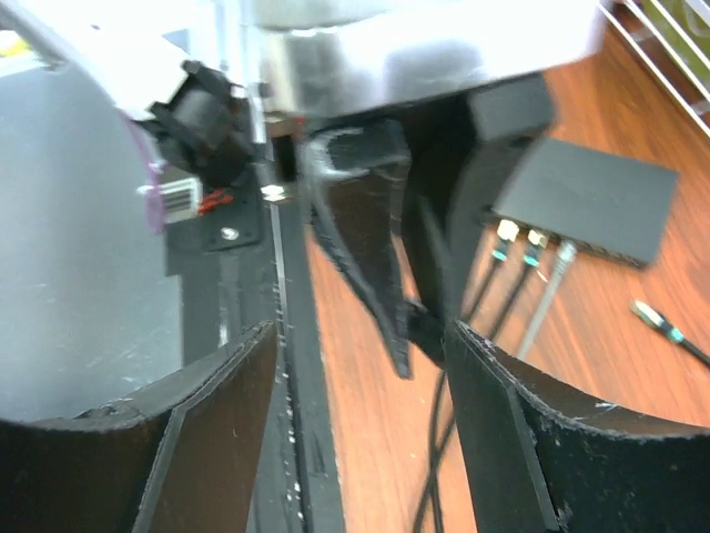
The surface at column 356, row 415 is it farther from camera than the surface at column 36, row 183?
No
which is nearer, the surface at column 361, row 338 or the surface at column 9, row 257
surface at column 361, row 338
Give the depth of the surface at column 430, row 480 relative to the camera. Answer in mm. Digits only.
381
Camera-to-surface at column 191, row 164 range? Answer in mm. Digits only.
429
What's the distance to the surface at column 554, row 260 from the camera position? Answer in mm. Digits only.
426
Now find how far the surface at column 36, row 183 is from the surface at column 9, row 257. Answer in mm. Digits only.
101
